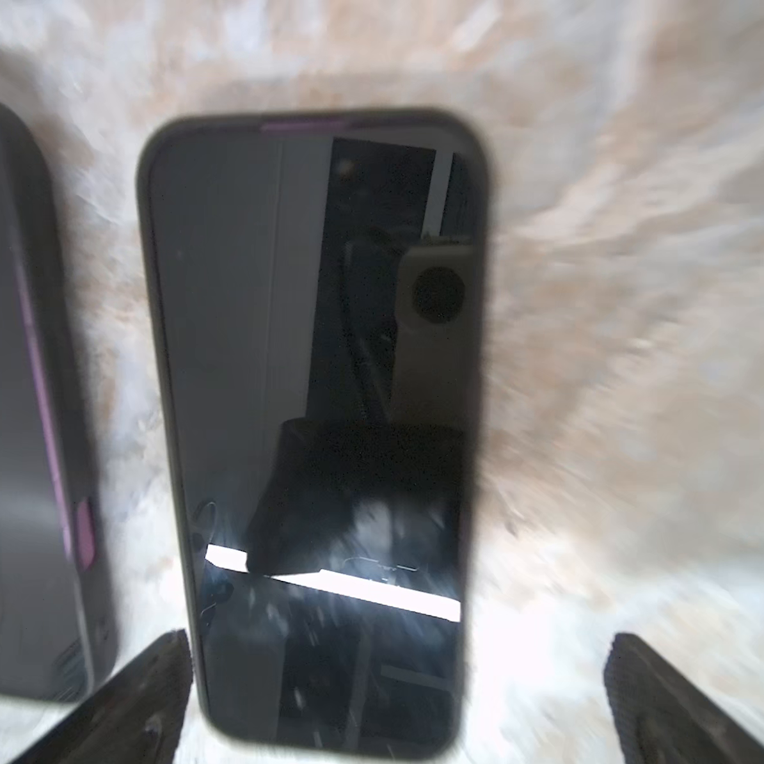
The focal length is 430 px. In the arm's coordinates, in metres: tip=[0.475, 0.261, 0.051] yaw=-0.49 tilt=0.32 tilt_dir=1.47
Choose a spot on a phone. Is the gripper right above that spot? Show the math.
Phone: pixel (354, 329)
Going straight down, the gripper lands at: (393, 609)
Offset right in the picture ≈ -0.008 m
Offset up in the picture ≈ 0.067 m
Picture right, in the arm's axes = (cos(yaw), sin(yaw)) = (cos(-0.49), sin(-0.49)) = (0.882, -0.471)
Picture up, in the arm's axes = (-sin(yaw), cos(yaw)) = (0.471, 0.882)
Move = offset right · picture right + offset up · picture up = -0.008 · (0.882, -0.471) + 0.067 · (0.471, 0.882) = (0.025, 0.063) m
Target = tip + move = (0.475, 0.261) + (0.025, 0.063) = (0.500, 0.324) m
Length of the move = √(0.025² + 0.063²) = 0.068 m
Lined up (within 0.02 m)? 0.068 ≥ 0.02, so no
